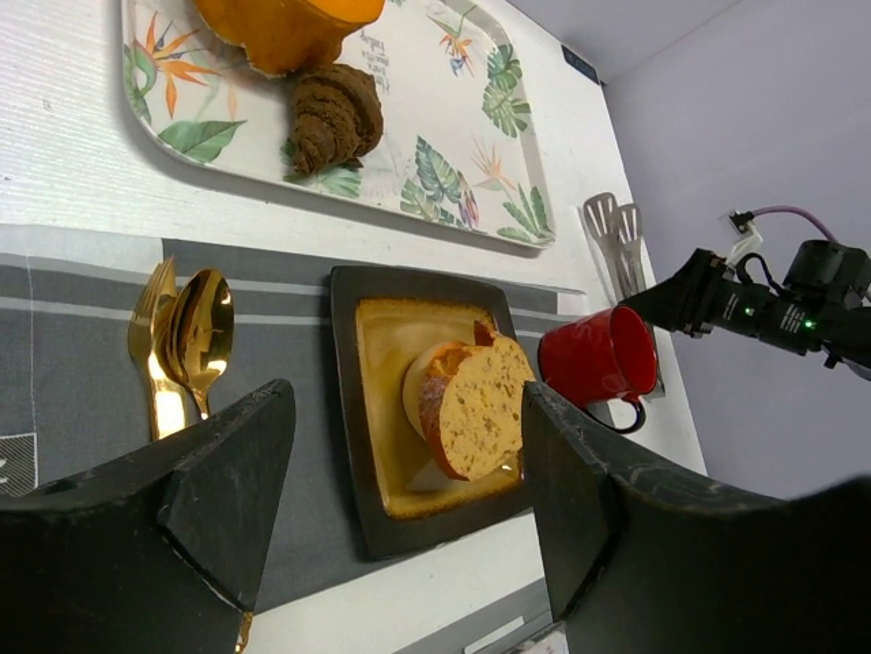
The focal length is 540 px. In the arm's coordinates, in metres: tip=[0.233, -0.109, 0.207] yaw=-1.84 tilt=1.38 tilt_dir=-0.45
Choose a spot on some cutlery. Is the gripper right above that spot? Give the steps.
Cutlery: at (200, 323)
Where the gripper would land: (162, 472)
Offset right in the picture ≈ -0.004 m
Offset up in the picture ≈ 0.076 m
Picture right, in the arm's axes = (cos(yaw), sin(yaw)) = (cos(-1.84), sin(-1.84)) = (-0.266, -0.964)
Picture up, in the arm's axes = (-sin(yaw), cos(yaw)) = (0.964, -0.266)
Move = offset right × picture right + offset up × picture up = -0.004 × (-0.266, -0.964) + 0.076 × (0.964, -0.266) = (0.074, -0.016) m
Target = tip + move = (0.233, -0.109) + (0.074, -0.016) = (0.307, -0.125) m
Distance to move = √(0.074² + (-0.016)²) = 0.076 m
Lined up (within 0.02 m)? 0.076 ≥ 0.02, so no
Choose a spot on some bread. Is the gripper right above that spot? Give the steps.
Bread: at (464, 388)
Where the gripper would land: (162, 472)
Offset right in the picture ≈ 0.157 m
Offset up in the picture ≈ 0.065 m
Picture right, in the arm's axes = (cos(yaw), sin(yaw)) = (cos(-1.84), sin(-1.84)) = (-0.266, -0.964)
Picture up, in the arm's axes = (-sin(yaw), cos(yaw)) = (0.964, -0.266)
Move = offset right × picture right + offset up × picture up = 0.157 × (-0.266, -0.964) + 0.065 × (0.964, -0.266) = (0.021, -0.169) m
Target = tip + move = (0.233, -0.109) + (0.021, -0.169) = (0.254, -0.278) m
Distance to move = √(0.021² + (-0.169)²) = 0.170 m
Lined up (within 0.02 m)? 0.170 ≥ 0.02, so no
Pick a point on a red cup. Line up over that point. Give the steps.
Red cup: at (600, 357)
Where the gripper would land: (162, 472)
Offset right in the picture ≈ 0.335 m
Offset up in the picture ≈ 0.134 m
Picture right, in the arm's axes = (cos(yaw), sin(yaw)) = (cos(-1.84), sin(-1.84)) = (-0.266, -0.964)
Picture up, in the arm's axes = (-sin(yaw), cos(yaw)) = (0.964, -0.266)
Move = offset right × picture right + offset up × picture up = 0.335 × (-0.266, -0.964) + 0.134 × (0.964, -0.266) = (0.040, -0.359) m
Target = tip + move = (0.233, -0.109) + (0.040, -0.359) = (0.273, -0.468) m
Distance to move = √(0.040² + (-0.359)²) = 0.361 m
Lined up to begin with (within 0.02 m)? 0.361 ≥ 0.02, so no
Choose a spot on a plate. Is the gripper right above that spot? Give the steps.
Plate: at (455, 162)
Where the gripper would land: (162, 472)
Offset right in the picture ≈ 0.210 m
Offset up in the picture ≈ 0.323 m
Picture right, in the arm's axes = (cos(yaw), sin(yaw)) = (cos(-1.84), sin(-1.84)) = (-0.266, -0.964)
Picture up, in the arm's axes = (-sin(yaw), cos(yaw)) = (0.964, -0.266)
Move = offset right × picture right + offset up × picture up = 0.210 × (-0.266, -0.964) + 0.323 × (0.964, -0.266) = (0.256, -0.288) m
Target = tip + move = (0.233, -0.109) + (0.256, -0.288) = (0.489, -0.397) m
Distance to move = √(0.256² + (-0.288)²) = 0.385 m
Lined up (within 0.02 m)? 0.385 ≥ 0.02, so no
